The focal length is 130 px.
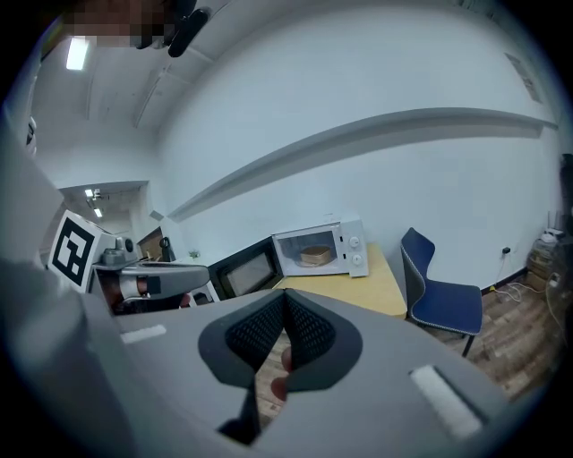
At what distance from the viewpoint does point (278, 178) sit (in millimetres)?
1048

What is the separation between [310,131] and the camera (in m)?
0.727

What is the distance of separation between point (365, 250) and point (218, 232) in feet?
4.917

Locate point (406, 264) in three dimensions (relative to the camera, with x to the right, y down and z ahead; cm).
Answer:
(55.7, 18.1, 48.9)

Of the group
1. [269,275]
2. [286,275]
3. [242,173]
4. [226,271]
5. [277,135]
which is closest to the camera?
[226,271]

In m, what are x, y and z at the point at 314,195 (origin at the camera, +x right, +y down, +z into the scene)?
(0.205, -0.215, 0.950)

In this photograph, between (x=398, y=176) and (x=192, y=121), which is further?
(x=192, y=121)

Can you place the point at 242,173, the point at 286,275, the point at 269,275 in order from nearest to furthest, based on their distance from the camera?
1. the point at 269,275
2. the point at 286,275
3. the point at 242,173

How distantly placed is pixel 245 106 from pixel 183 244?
226.4 centimetres

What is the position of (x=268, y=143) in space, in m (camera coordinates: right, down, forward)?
(-0.126, -0.572, 0.857)

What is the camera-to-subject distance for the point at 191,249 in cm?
191.7

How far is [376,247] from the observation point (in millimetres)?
740

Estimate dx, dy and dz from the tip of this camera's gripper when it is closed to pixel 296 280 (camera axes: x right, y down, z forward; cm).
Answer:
(6.1, 23.0, 55.4)

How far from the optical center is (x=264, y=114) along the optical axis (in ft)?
2.704

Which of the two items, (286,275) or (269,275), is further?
(286,275)

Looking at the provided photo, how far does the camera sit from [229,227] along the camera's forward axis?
1396mm

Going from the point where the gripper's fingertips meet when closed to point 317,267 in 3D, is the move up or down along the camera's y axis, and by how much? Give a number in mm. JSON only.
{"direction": "down", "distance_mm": 159}

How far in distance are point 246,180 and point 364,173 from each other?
0.971 metres

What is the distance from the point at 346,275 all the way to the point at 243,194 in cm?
109.5

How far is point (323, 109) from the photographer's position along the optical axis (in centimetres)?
66.1

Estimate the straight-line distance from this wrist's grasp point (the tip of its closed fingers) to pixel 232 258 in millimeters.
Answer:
429

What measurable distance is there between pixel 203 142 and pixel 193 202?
803mm

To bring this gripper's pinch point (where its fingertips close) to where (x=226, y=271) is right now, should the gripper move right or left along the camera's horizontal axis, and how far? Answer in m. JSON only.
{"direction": "left", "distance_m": 0.211}

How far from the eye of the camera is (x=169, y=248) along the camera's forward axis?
74.87 inches

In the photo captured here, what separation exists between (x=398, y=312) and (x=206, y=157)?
5.561 feet

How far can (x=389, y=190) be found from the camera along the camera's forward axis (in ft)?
2.384

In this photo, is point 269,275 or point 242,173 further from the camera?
point 242,173
